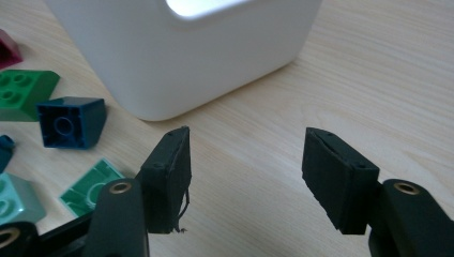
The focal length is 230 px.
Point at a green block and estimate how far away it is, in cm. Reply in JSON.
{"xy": [20, 93], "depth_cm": 17.0}
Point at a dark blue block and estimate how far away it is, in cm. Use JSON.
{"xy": [71, 122], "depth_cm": 15.7}
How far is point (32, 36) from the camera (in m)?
0.230
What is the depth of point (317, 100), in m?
0.195
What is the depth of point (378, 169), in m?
0.068
